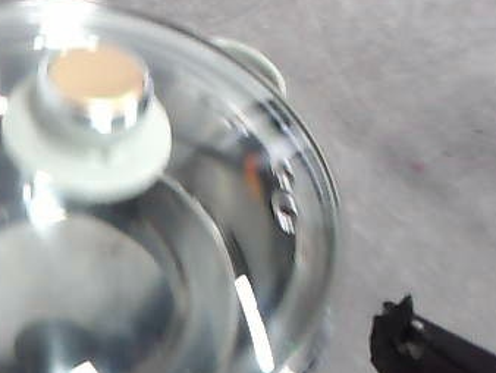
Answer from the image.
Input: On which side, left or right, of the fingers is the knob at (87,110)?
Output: Easy: left.
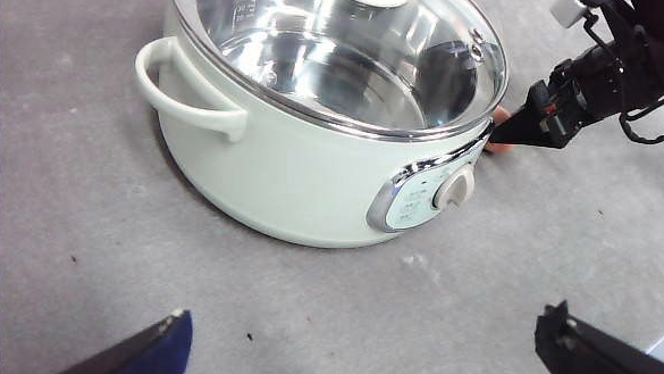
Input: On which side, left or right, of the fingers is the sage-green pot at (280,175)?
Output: Easy: left.
